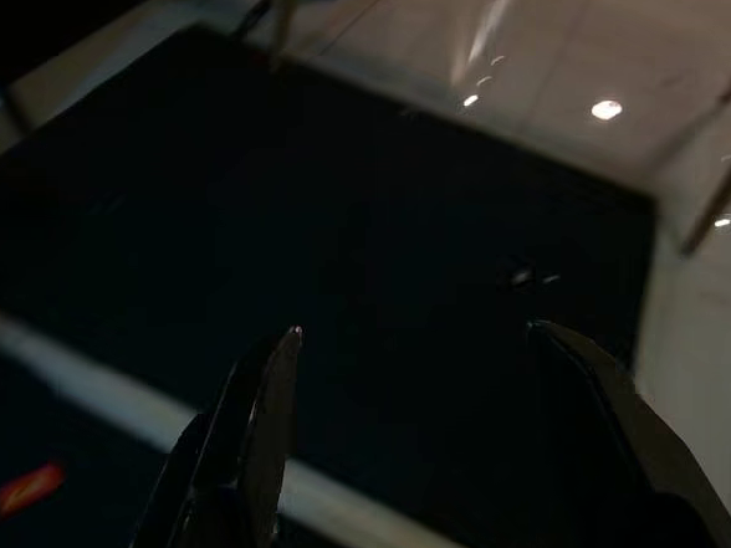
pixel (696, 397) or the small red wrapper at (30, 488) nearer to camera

the small red wrapper at (30, 488)

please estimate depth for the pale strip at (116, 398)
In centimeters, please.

about 82.8 cm

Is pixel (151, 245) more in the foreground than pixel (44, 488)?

no

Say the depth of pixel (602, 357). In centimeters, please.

about 9.1 cm

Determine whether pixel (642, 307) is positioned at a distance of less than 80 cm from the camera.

no

